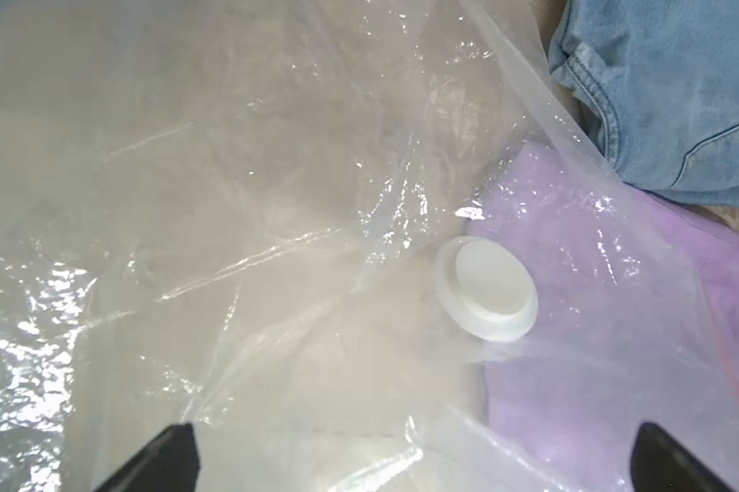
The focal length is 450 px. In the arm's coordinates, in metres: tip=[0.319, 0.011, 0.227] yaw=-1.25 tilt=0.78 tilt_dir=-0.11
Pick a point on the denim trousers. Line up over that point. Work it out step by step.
Denim trousers: at (698, 62)
Spot straight below the gripper: (299, 349)
Error right in the picture ≈ 0.297 m
Error up in the picture ≈ 0.204 m
Picture right, in the arm's axes = (cos(yaw), sin(yaw)) = (cos(-1.25), sin(-1.25)) = (0.315, -0.949)
Picture up, in the arm's axes = (-sin(yaw), cos(yaw)) = (0.949, 0.315)
Move = error right × picture right + error up × picture up = 0.297 × (0.315, -0.949) + 0.204 × (0.949, 0.315) = (0.287, -0.218) m
New position = tip + move = (0.319, 0.011) + (0.287, -0.218) = (0.606, -0.207) m
Length of the move = √(0.287² + (-0.218)²) = 0.360 m
Lined up before the move (within 0.02 m)? 0.360 ≥ 0.02, so no
